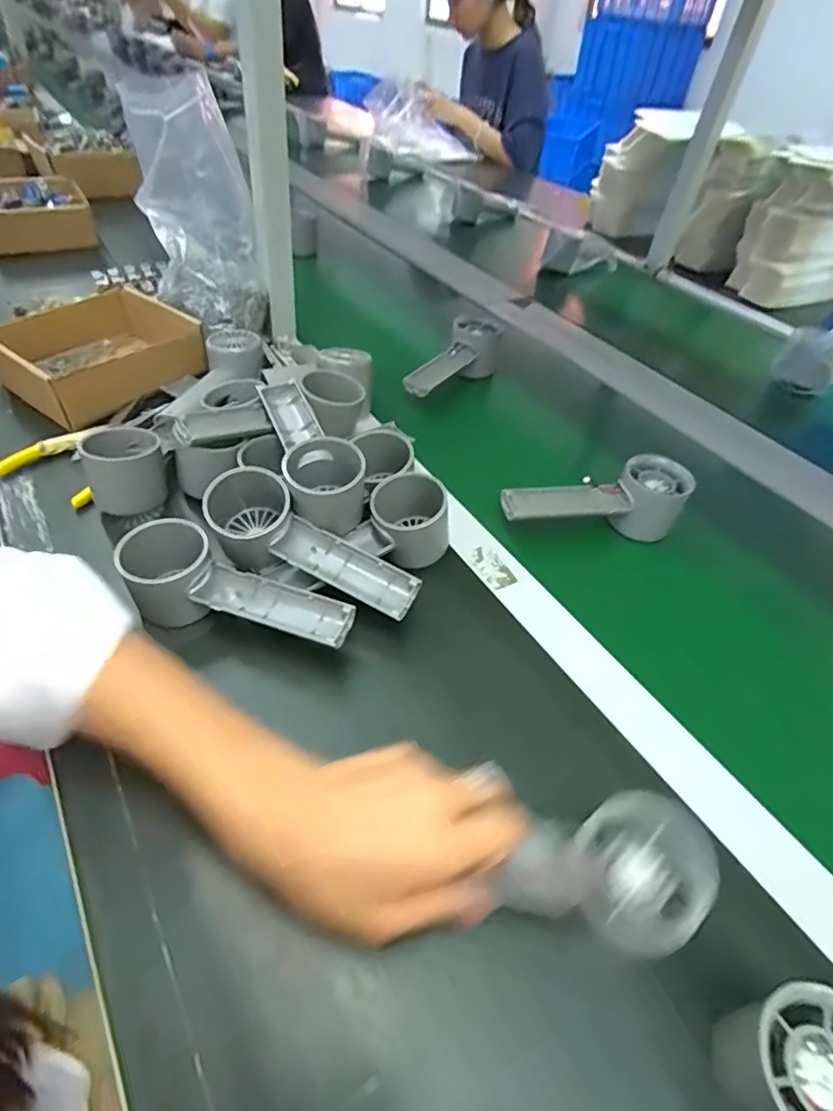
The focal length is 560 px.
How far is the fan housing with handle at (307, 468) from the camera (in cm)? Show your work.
Edge pixels: (294, 381), (339, 536)
Actual size ≈ 12.9 cm
Size in pixels = √((339 - 294)² + (536 - 381)²) = 161 px
Depth = focal length · actual size / size in pixels = 560 · 12.9 / 161 = 44.9 cm
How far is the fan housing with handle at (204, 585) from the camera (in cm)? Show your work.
Edge pixels: (121, 538), (336, 649)
Actual size ≈ 16.1 cm
Size in pixels = √((336 - 121)² + (649 - 538)²) = 242 px
Depth = focal length · actual size / size in pixels = 560 · 16.1 / 242 = 37.3 cm
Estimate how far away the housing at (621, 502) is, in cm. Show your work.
Edge pixels: (503, 490), (678, 518)
Actual size ≈ 15.5 cm
Size in pixels = √((678 - 503)² + (518 - 490)²) = 177 px
Depth = focal length · actual size / size in pixels = 560 · 15.5 / 177 = 49.0 cm
